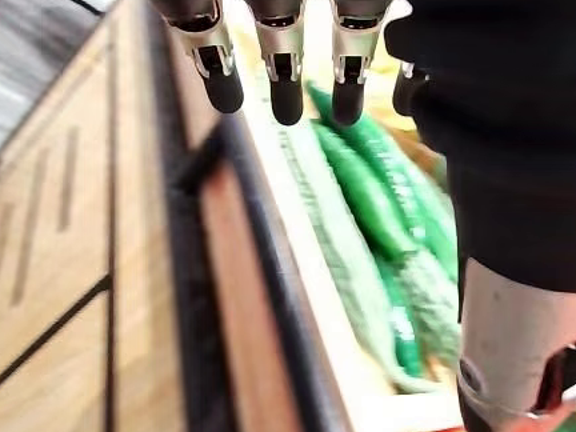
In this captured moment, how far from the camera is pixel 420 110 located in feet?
0.209

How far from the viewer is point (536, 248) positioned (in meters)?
0.058

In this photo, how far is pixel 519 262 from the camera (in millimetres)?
61

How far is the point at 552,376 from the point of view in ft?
0.226

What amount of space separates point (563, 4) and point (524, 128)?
0.050 feet

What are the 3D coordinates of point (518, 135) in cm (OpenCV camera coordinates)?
(3.1, -1.1, 5.2)

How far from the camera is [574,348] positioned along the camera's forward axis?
0.211 feet

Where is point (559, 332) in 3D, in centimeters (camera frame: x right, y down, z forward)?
(4.5, 1.9, 6.3)

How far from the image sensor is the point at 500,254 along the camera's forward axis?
0.205ft

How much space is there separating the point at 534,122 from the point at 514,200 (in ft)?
0.040

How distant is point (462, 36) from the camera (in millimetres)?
50

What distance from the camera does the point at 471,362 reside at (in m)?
0.079

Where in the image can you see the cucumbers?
[372,190]
